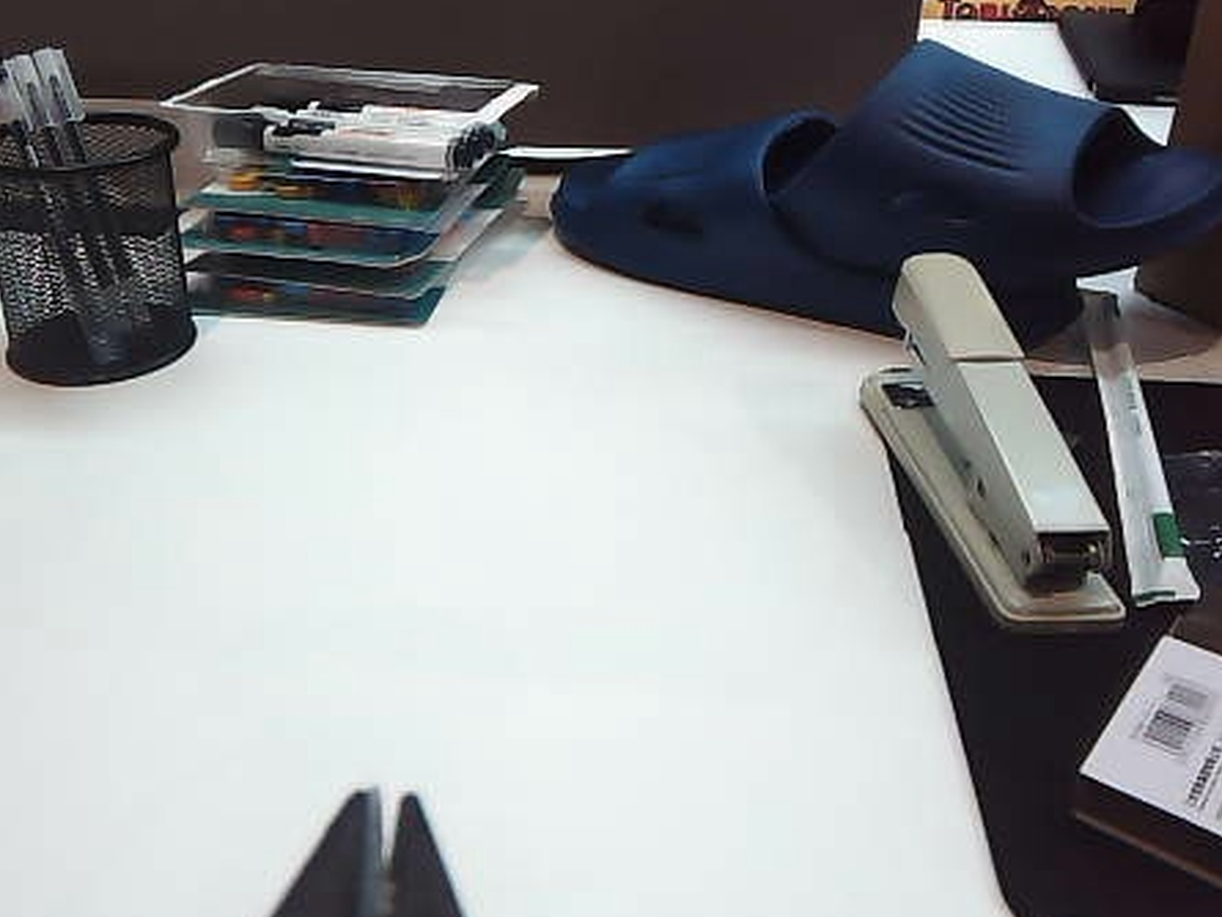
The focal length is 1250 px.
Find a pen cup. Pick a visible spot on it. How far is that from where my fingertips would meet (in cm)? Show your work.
Where the fingertips would meet: at (382, 825), depth ≈ 9.6 cm
Pen cup: at (83, 231), depth ≈ 52.8 cm
Ahead = object depth − fingertip depth = 52.8 − 9.6 = 43.2 cm
Right of the fingertips ≈ -16.6 cm
Down from the fingertips ≈ -8.2 cm
Straight-line distance = √(ahead² + right² + down²) = √(43.2² + (-16.6)² + (-8.2)²) = 47.0 cm
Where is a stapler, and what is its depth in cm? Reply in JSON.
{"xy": [962, 418], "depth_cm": 42.4}
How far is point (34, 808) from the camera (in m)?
0.326
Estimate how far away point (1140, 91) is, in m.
0.932
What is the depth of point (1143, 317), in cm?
58.9
